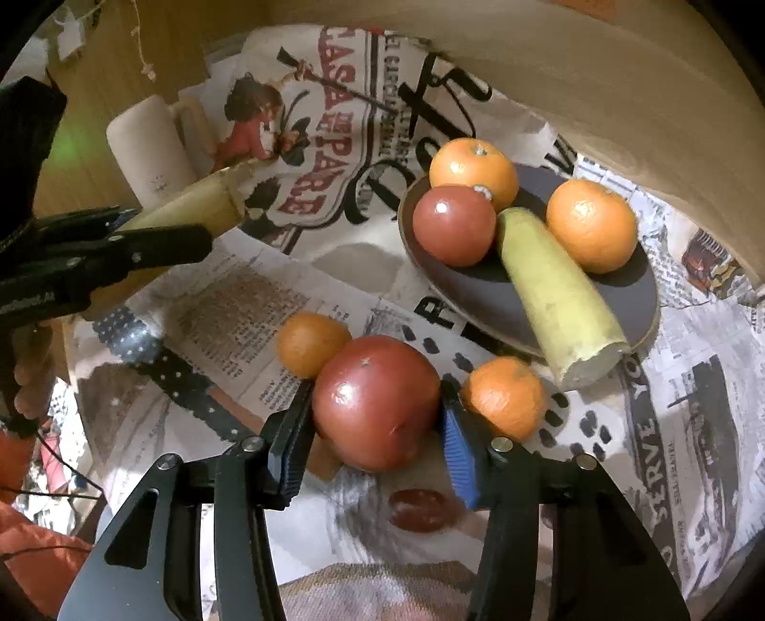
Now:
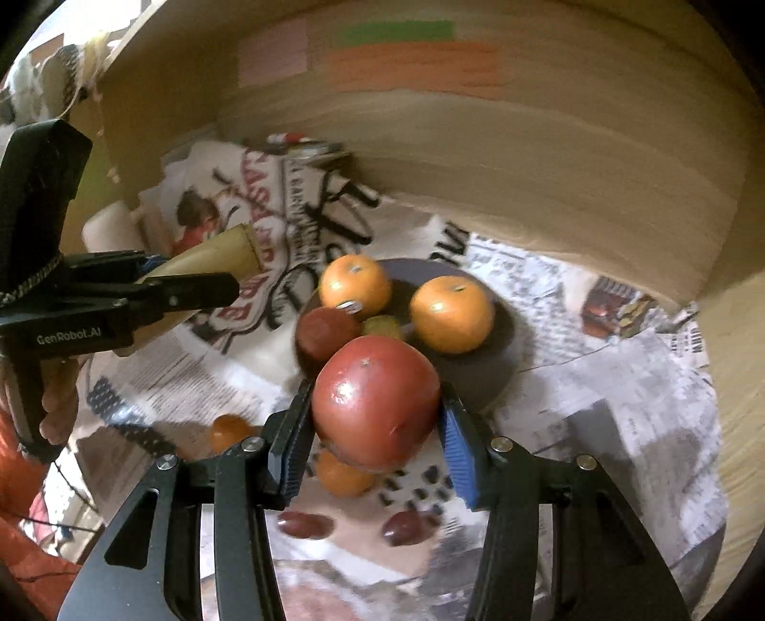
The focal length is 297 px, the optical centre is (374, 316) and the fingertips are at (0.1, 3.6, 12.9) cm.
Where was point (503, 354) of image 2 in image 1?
[640, 284]
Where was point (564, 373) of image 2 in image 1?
[685, 319]
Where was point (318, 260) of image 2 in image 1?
[408, 156]
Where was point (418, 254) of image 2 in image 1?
[528, 162]
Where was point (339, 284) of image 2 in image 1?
[461, 167]
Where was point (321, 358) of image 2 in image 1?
[445, 252]
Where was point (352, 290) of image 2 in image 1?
[480, 174]
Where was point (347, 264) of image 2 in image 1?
[469, 146]
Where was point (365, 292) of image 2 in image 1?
[496, 178]
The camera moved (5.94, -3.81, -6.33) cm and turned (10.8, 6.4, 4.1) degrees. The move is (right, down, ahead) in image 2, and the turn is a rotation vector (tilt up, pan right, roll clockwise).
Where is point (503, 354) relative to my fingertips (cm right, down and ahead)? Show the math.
Same point in image 1: (640, 284)
Lens distortion: too large to triangulate
Estimated depth ≈ 22.7 cm
Right of the camera ≈ 10.6 cm
Down from the camera ≈ 3.1 cm
Offset = (right, down, depth) − fingertips = (10.6, 3.1, 22.7) − (0.1, 3.6, 12.9) = (10.5, -0.5, 9.8) cm
Would the fingertips close on that exact spot? no
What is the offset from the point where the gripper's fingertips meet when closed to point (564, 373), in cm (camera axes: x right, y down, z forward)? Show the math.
Same point in image 1: (685, 319)
Lens distortion: too large to triangulate
Estimated depth ≈ 22.5 cm
Right of the camera ≈ 17.2 cm
Down from the camera ≈ 5.1 cm
Offset = (right, down, depth) − fingertips = (17.2, 5.1, 22.5) − (0.1, 3.6, 12.9) = (17.1, 1.5, 9.6) cm
Would the fingertips close on that exact spot? no
